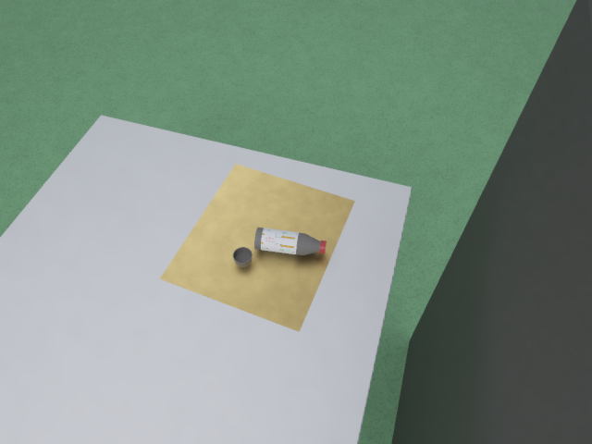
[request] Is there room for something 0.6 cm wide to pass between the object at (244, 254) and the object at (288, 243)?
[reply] Yes
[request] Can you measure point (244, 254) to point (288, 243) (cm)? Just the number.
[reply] 10.9
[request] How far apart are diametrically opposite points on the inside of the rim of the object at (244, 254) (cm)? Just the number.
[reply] 4.1
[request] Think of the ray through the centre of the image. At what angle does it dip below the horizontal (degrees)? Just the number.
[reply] 53
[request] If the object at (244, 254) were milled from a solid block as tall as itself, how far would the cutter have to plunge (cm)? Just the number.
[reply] 1.8
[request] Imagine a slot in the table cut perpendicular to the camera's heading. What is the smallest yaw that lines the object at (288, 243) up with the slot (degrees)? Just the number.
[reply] 8
